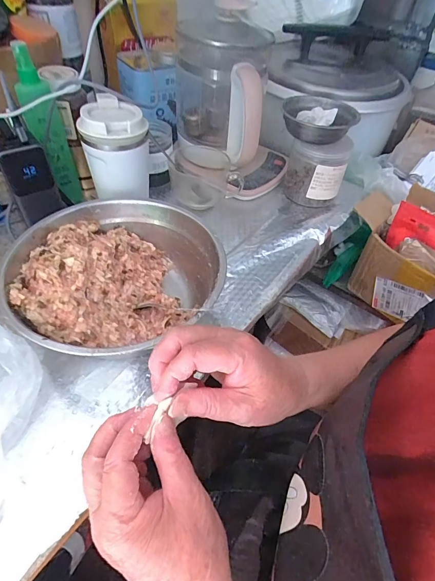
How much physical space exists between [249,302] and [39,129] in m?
0.376

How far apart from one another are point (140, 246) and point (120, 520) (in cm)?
32.6

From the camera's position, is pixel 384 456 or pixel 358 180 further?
pixel 358 180

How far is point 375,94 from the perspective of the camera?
0.724m

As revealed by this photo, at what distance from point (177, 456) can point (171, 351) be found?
0.221ft

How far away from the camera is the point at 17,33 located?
0.508m

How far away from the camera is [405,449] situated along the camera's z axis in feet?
0.634

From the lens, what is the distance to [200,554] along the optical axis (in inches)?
7.72

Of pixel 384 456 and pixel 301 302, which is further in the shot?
pixel 301 302

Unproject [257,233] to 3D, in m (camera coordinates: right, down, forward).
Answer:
(0.064, -0.091, 0.539)

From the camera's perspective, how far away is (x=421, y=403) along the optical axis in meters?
0.203

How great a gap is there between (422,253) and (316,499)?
44.2cm

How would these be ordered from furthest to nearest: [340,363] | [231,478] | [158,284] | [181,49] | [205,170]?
[205,170]
[181,49]
[158,284]
[231,478]
[340,363]

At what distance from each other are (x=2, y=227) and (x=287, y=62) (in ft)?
2.330

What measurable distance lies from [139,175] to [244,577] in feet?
1.523

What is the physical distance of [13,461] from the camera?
0.310 meters

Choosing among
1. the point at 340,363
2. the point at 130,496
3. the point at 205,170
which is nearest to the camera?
the point at 130,496

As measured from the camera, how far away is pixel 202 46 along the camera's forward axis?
50.2cm

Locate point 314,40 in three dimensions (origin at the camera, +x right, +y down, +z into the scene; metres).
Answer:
(0.251, -0.644, 0.876)

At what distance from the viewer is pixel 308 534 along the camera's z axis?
0.224 meters

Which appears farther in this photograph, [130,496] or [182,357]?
[182,357]

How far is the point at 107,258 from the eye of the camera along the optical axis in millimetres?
394

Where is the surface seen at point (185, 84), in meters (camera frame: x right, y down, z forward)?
(-0.053, -0.348, 0.581)
